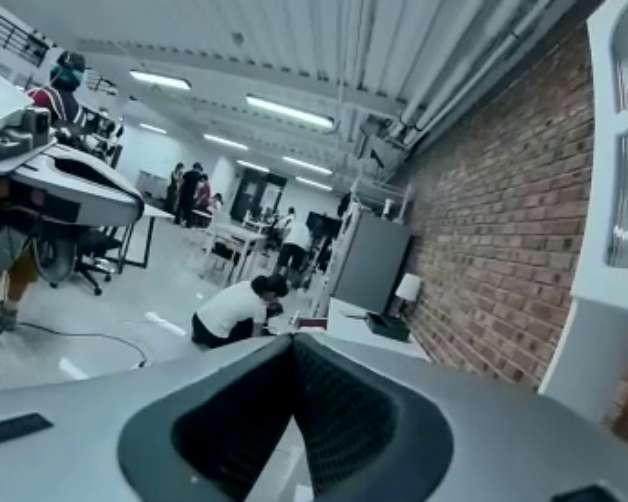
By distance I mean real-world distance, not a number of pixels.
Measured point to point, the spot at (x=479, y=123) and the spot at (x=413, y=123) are 90.3 centimeters apart.
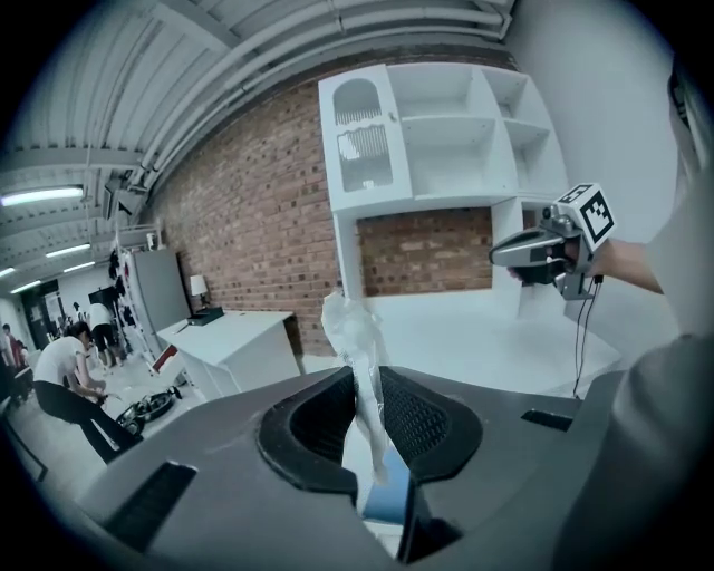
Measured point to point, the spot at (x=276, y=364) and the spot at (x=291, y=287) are 51.0 centimeters apart.
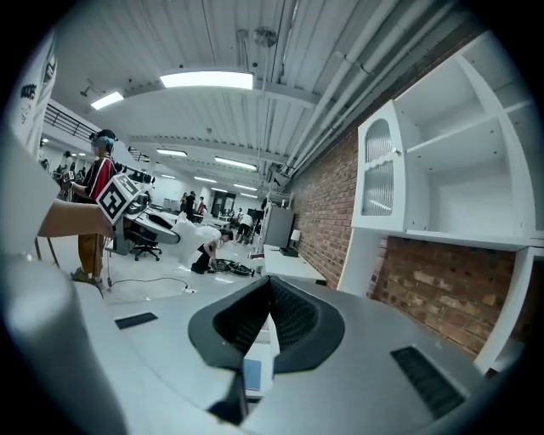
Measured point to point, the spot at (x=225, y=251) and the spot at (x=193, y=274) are 158.7 centimeters apart.
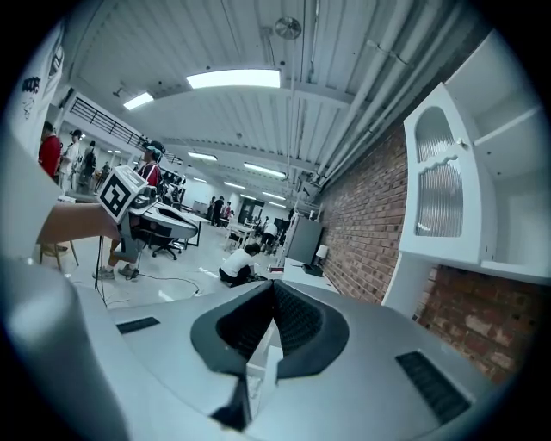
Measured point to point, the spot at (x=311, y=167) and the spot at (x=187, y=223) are 313.7 centimeters apart.
